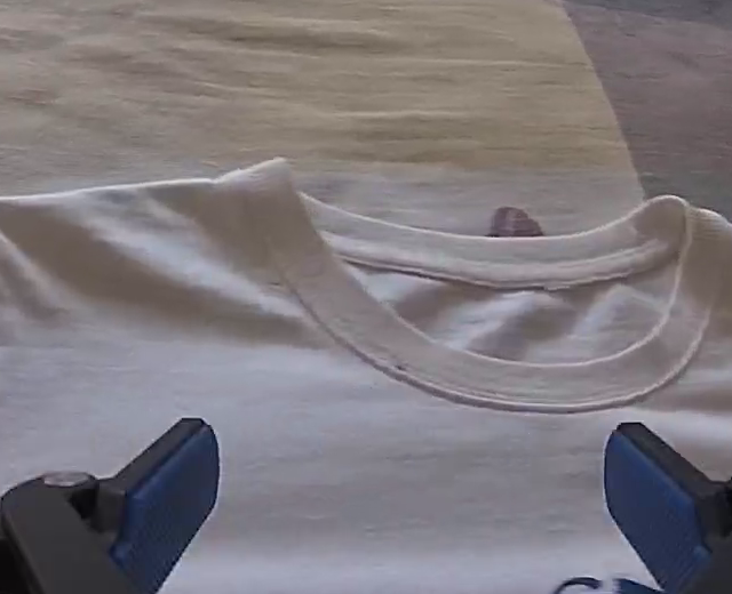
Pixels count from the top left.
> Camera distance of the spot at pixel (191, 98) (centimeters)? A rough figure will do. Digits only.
31
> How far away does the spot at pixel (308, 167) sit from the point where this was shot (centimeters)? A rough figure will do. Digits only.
31
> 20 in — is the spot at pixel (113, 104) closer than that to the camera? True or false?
True.
